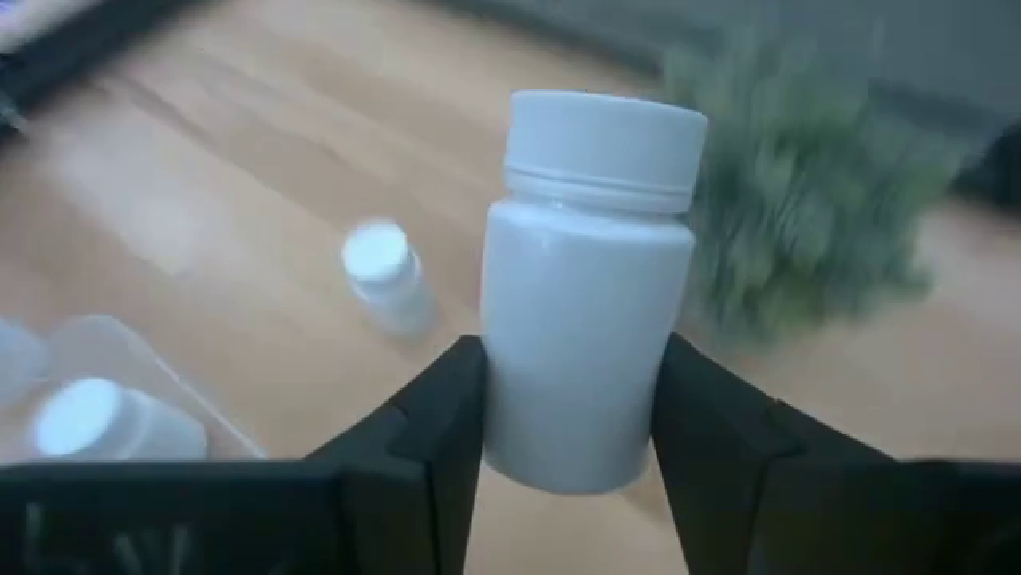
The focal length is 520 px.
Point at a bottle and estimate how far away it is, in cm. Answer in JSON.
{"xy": [591, 241], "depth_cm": 8.0}
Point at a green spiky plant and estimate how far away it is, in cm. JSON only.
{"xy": [823, 181], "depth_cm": 20.1}
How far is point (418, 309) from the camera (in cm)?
31.0
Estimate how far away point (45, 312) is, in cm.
35.2
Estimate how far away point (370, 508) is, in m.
0.044
